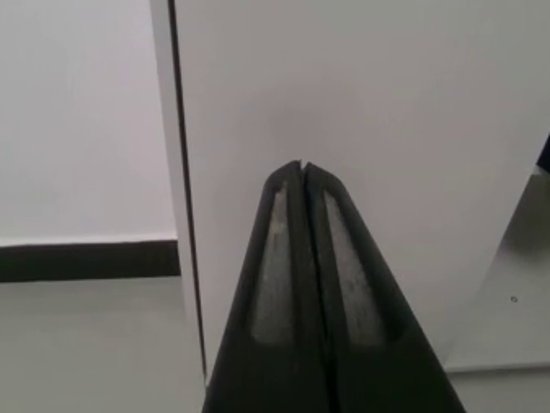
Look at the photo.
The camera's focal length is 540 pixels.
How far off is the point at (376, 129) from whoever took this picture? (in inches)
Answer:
13.0in
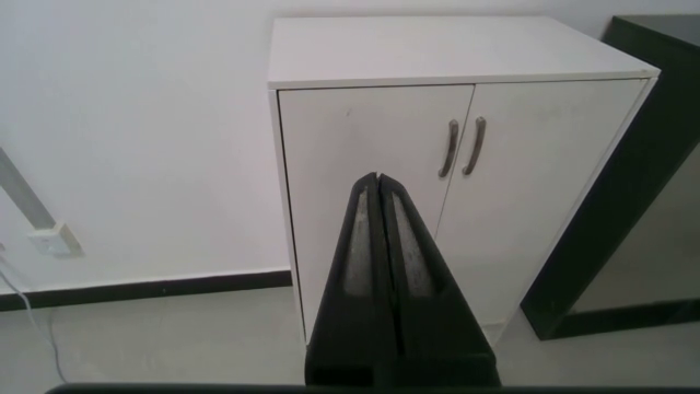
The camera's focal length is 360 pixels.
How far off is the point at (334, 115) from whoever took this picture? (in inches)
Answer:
16.7in
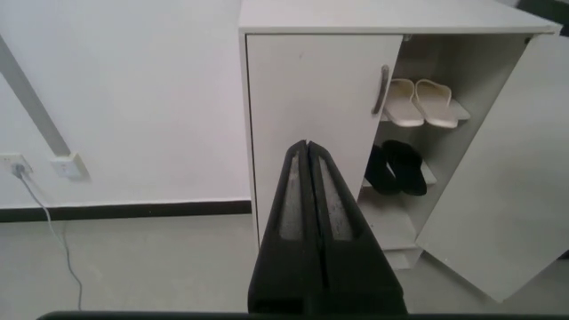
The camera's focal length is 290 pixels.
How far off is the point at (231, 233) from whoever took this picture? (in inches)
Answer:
40.5in
